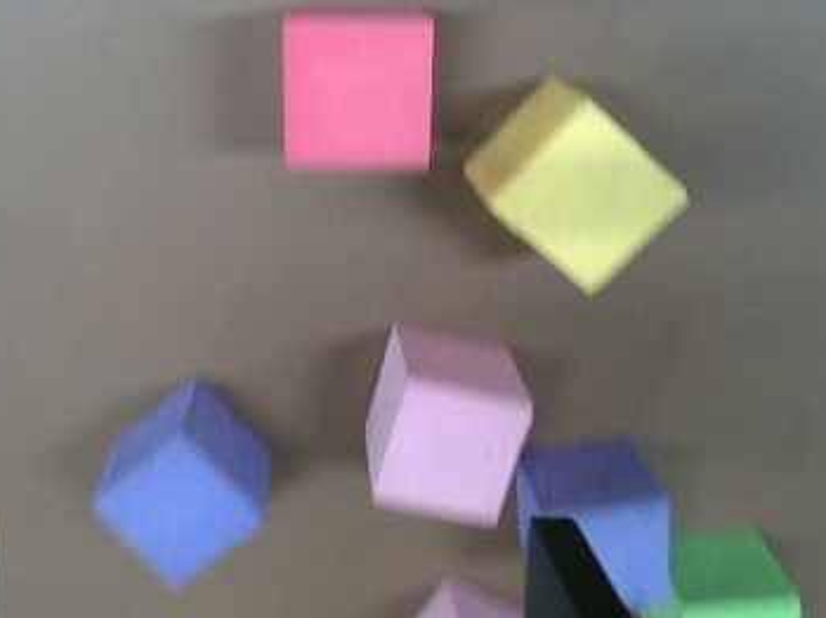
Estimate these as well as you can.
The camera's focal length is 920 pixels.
The lateral move that lines the hand up with the purple block at pixel (454, 413) is seventy-two millimetres right.
From where the picture was taken, the green block at pixel (737, 597) is about four hundred fifty-nine millimetres away.
The lateral offset of the green block at pixel (737, 597) from the gripper fingertips is two hundred twenty-three millimetres right.
In the pointing direction, the distance still to close between the jaws and the purple block at pixel (454, 413) is two hundred forty-six millimetres.
